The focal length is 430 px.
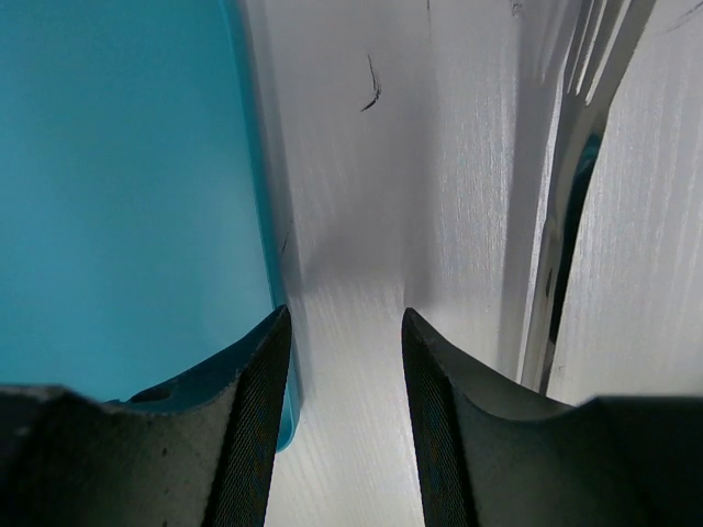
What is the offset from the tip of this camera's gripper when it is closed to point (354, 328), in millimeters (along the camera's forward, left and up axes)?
(12, -3, -7)

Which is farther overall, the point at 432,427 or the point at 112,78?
the point at 112,78

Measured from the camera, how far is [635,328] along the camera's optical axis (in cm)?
14.5

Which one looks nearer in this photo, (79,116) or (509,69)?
(509,69)

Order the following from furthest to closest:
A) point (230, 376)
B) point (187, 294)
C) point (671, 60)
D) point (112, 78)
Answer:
point (187, 294) → point (112, 78) → point (671, 60) → point (230, 376)

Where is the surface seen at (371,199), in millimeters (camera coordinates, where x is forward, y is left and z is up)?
(138, -6, 20)

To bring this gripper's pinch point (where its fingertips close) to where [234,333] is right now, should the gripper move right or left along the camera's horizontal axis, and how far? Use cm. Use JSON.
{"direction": "left", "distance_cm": 4.4}

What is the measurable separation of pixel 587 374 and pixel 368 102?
0.12 meters

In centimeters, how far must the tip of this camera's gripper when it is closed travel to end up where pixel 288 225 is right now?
3.6

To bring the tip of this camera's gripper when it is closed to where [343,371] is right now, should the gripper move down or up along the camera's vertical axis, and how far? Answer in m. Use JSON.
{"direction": "down", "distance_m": 0.025}

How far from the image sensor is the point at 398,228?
141 millimetres

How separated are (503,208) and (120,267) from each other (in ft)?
0.46

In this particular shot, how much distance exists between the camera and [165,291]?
0.542 ft

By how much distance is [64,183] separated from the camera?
15.0 cm

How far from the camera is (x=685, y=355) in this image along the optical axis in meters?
0.15

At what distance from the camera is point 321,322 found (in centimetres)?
16.2

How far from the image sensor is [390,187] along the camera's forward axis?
13.5 centimetres

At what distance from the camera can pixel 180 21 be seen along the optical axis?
121 mm

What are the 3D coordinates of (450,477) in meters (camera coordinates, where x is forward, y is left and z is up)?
(0.071, -0.016, -0.036)

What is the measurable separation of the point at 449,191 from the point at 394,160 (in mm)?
19

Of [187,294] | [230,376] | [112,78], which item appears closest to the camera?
[230,376]

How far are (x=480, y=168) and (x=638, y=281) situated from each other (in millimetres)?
65

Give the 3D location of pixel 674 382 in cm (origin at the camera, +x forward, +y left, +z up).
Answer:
(15.3, -11.6, -4.3)

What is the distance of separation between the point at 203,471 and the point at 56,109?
0.437 ft

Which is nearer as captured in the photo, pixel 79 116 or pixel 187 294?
pixel 79 116

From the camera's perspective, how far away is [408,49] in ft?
0.38

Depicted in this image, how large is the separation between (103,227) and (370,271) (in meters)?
0.10
